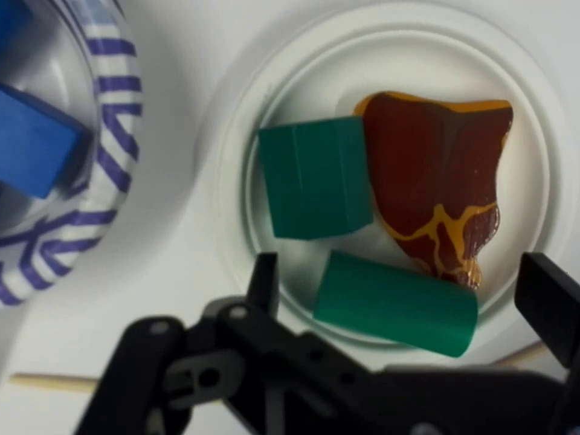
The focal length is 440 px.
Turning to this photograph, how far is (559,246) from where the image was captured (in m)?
0.193

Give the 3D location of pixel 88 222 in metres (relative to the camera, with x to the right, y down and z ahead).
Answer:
(-0.064, 0.001, 0.146)

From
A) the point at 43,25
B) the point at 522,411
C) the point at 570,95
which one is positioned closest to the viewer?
the point at 522,411

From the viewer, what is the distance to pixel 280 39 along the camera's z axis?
18.0 centimetres

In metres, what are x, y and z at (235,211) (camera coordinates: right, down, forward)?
(-0.021, -0.002, 0.175)

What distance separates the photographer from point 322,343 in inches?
3.73

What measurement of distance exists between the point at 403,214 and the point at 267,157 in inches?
2.33

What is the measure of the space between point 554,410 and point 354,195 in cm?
9.6

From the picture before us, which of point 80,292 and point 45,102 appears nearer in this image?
point 45,102

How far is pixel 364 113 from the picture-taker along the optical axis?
0.565ft

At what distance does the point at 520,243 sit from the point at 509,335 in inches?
1.87

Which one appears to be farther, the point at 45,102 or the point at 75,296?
the point at 75,296

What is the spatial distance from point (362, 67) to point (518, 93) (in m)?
0.066

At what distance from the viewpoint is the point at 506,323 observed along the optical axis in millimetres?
197

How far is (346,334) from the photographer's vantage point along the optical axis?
19.5 centimetres

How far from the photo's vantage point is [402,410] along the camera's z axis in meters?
0.073

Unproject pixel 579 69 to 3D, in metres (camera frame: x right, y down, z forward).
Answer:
(0.127, -0.065, 0.189)

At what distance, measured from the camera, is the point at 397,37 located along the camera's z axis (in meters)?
0.170

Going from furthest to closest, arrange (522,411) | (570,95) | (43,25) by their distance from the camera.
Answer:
1. (570,95)
2. (43,25)
3. (522,411)

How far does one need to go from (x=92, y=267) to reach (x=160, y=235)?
0.103 ft

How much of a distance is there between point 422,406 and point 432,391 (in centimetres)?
1.3

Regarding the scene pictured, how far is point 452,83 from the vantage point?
0.181 metres

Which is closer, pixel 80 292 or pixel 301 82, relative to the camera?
pixel 301 82
